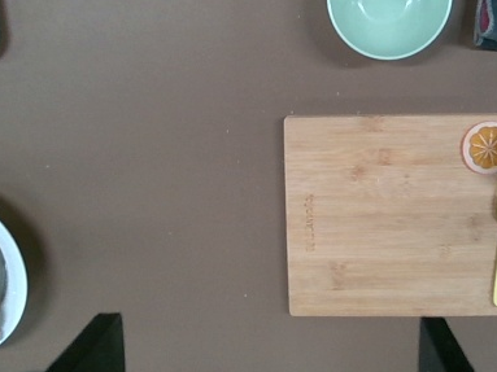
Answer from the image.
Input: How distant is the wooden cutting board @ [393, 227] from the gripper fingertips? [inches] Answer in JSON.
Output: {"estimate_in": 16.7}
